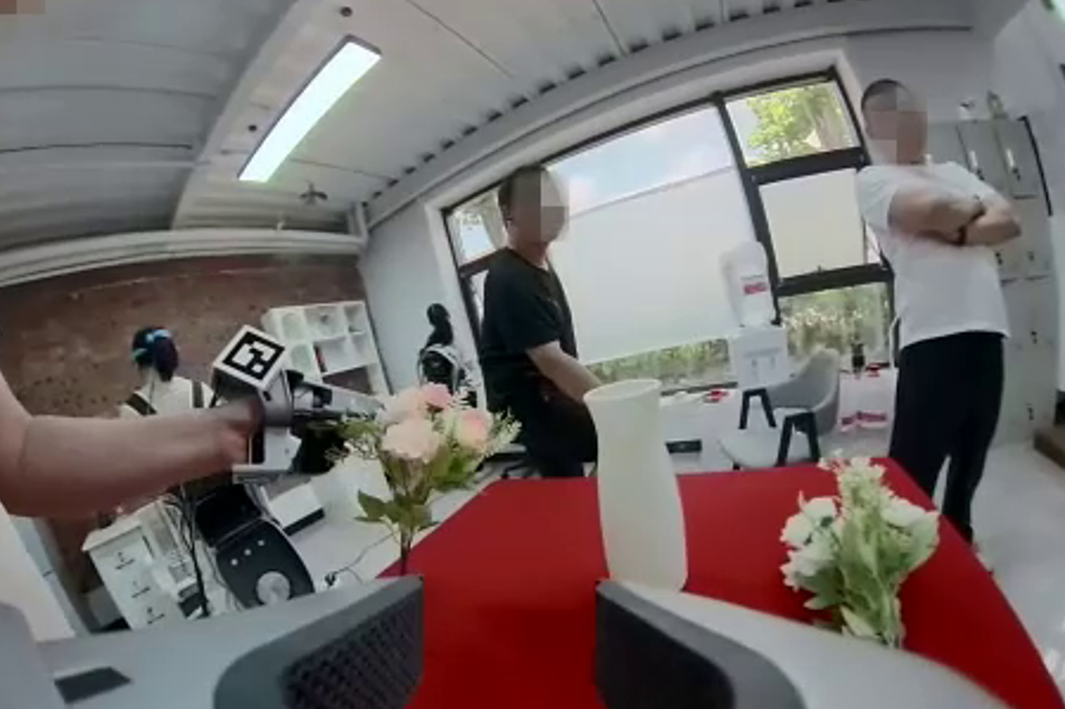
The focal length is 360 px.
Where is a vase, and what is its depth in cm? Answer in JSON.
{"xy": [632, 482], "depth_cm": 33.9}
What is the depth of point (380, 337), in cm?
386.8
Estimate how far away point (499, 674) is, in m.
0.325
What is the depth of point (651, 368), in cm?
296.1
